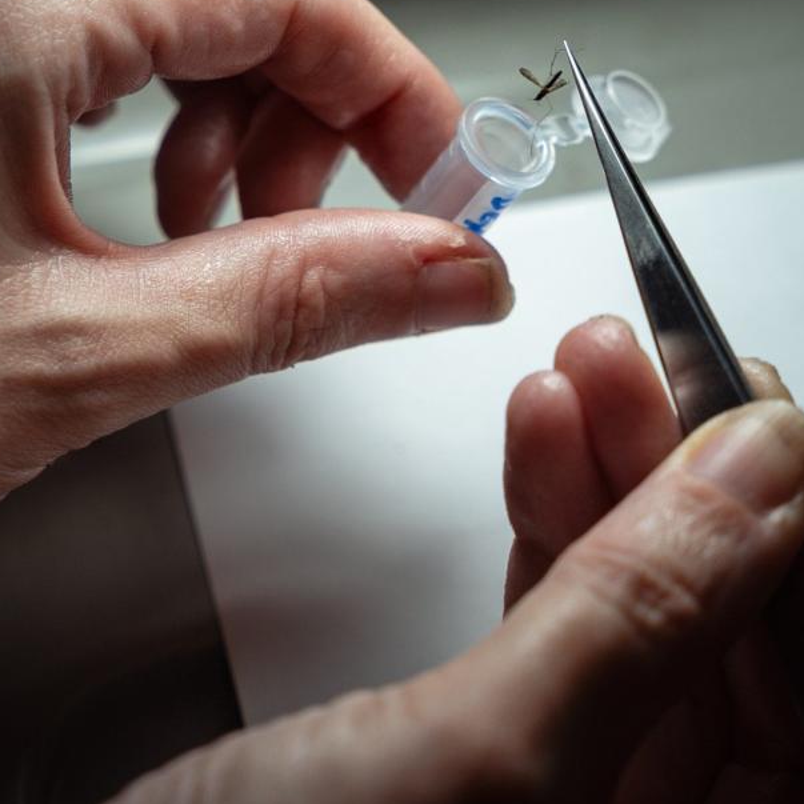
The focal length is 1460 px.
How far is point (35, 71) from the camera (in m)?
0.171
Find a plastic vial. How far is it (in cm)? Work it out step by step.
Pixel: (531, 151)
Opposite edges: (402, 207), (660, 98)
Apparent span = √((660 - 402)² + (207 - 98)²) = 280 px
True span ≈ 3.7 cm
Distance = focal length × true span / apparent span = 1460 × 3.7 / 280 = 19.3 cm
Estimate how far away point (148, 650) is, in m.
0.200
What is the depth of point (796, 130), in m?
0.241
